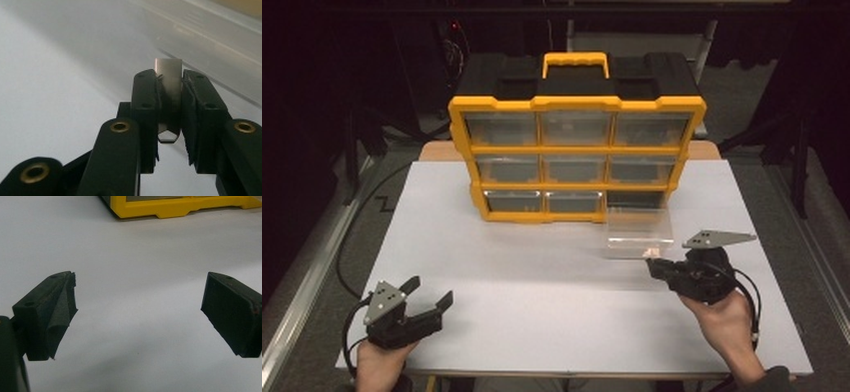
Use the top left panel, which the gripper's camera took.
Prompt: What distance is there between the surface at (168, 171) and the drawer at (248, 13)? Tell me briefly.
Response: About 6.7 inches, straight-line.

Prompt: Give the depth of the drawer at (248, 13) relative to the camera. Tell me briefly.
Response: Estimated at 8.8 inches.

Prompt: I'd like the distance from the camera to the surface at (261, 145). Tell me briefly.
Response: About 2.4 inches from the camera.

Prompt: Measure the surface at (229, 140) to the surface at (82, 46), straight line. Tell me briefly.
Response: approx 8.6 inches

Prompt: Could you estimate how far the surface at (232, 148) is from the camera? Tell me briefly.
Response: Somewhere near 2.5 inches.

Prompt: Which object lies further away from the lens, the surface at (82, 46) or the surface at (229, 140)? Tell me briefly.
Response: The surface at (82, 46), by depth.

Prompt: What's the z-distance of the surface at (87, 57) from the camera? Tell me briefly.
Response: It's roughly 9.8 inches from the lens.

